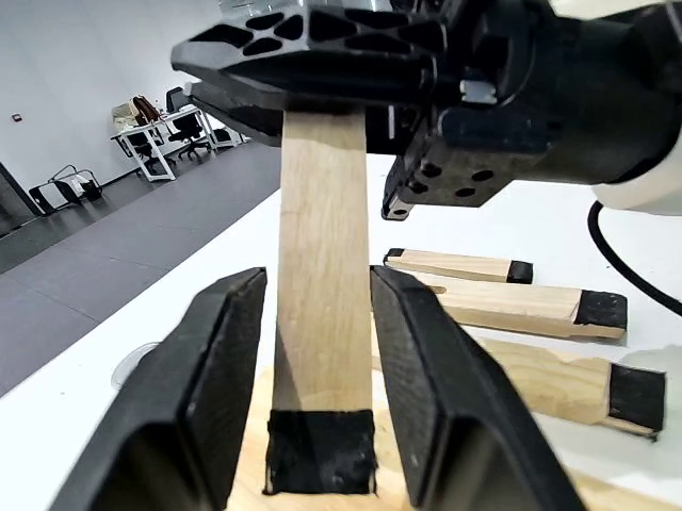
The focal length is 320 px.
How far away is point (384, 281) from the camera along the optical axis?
3.48 inches

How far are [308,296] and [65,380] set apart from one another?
15.62 inches

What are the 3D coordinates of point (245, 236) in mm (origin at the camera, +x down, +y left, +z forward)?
(-52, 153, 537)

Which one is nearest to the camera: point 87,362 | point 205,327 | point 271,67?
point 205,327

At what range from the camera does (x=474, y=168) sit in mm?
93

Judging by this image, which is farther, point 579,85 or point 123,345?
point 123,345

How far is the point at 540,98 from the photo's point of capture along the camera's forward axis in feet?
0.283

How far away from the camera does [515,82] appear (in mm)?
84

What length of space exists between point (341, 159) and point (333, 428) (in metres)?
0.080

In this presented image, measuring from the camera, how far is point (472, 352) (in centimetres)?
6.2

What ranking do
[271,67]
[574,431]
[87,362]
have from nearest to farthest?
[271,67]
[574,431]
[87,362]

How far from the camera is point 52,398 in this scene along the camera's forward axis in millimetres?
326

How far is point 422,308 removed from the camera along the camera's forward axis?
0.072m

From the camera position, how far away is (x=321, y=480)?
0.247ft

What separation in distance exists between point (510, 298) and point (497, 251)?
0.343 ft

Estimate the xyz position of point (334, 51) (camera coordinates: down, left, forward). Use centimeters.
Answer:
(-6.1, 0.1, 9.1)

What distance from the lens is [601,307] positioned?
0.226 m

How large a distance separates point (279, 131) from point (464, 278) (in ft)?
0.757

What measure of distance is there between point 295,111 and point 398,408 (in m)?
0.095

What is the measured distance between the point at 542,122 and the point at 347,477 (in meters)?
0.102

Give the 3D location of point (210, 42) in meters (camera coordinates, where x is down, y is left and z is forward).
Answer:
(-0.072, 0.040, 0.103)

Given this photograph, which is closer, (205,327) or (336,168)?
(205,327)
